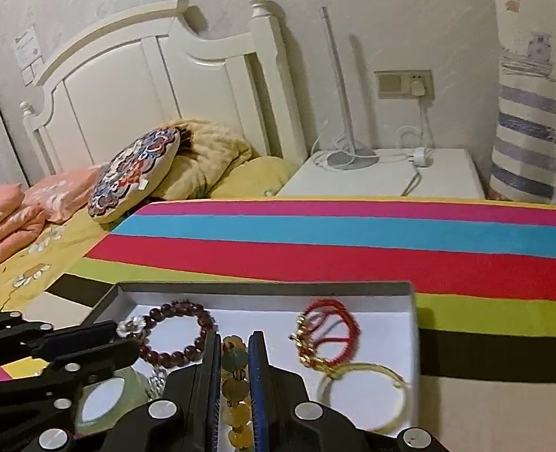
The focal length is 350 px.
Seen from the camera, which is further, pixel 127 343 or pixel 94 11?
pixel 94 11

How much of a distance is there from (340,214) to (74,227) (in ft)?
3.440

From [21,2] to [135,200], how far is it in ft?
5.102

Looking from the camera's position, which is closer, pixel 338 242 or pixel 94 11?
pixel 338 242

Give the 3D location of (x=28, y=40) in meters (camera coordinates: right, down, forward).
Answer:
(-1.306, -1.077, 1.357)

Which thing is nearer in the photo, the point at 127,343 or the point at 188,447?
the point at 188,447

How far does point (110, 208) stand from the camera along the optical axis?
93.3cm

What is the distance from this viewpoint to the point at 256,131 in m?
1.175

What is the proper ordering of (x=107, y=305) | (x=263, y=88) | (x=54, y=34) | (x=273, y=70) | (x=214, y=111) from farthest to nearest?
(x=54, y=34)
(x=214, y=111)
(x=263, y=88)
(x=273, y=70)
(x=107, y=305)

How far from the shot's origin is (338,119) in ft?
3.582

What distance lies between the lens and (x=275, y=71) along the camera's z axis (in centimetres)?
101.6

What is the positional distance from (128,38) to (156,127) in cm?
39.5

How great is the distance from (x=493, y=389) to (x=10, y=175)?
103.12 inches

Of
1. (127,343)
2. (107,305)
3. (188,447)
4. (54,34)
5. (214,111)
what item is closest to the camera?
(188,447)

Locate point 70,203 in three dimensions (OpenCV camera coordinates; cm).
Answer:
(-84.5, -10.9, 125.5)

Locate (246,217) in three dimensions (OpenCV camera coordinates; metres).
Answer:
(-0.044, -0.012, 0.486)

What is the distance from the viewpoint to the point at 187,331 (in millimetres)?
299

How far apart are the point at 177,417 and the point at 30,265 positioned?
1.134m

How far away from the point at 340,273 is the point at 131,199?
2.514 ft

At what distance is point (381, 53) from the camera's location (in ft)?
3.044

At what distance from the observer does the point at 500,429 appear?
0.161m

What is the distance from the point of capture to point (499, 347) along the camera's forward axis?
217 mm

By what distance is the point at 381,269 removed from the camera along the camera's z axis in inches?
13.02
